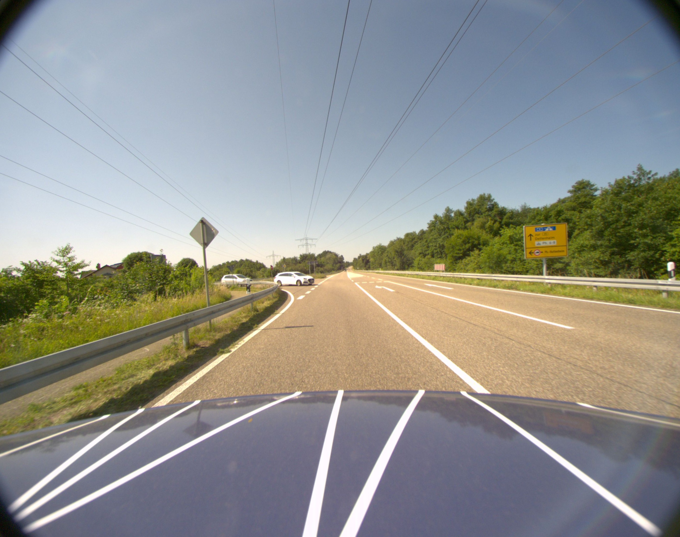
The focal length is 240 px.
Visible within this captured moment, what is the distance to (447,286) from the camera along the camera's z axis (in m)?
17.8

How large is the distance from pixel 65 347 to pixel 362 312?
26.2ft

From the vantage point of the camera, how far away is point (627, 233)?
16.3 metres

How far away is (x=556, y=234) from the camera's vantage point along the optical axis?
13.4 m

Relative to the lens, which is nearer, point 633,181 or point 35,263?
point 35,263

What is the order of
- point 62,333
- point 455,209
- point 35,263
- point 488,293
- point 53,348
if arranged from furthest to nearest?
1. point 455,209
2. point 35,263
3. point 488,293
4. point 62,333
5. point 53,348

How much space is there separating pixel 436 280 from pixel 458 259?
13.5m

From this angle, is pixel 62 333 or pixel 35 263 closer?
pixel 62 333

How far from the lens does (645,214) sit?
15.5 metres

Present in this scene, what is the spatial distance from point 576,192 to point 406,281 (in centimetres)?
6716

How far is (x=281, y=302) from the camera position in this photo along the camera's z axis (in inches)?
484

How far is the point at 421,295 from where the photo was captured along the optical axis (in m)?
13.2

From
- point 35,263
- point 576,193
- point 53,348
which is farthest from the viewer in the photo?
point 576,193

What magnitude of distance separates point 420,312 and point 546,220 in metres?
49.1

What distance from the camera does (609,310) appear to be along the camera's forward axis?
7.48 metres

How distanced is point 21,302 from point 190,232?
16.5 meters

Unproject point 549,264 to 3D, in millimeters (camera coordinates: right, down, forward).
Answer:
(21356, -638, 24505)

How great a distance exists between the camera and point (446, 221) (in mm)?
55518

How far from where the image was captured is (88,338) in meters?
6.35

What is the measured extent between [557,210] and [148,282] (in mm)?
56279

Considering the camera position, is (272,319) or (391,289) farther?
(391,289)

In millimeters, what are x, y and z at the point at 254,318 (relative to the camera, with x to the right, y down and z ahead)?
(-2953, 1611, 8085)

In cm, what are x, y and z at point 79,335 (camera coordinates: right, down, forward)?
(-695, 171, 634)
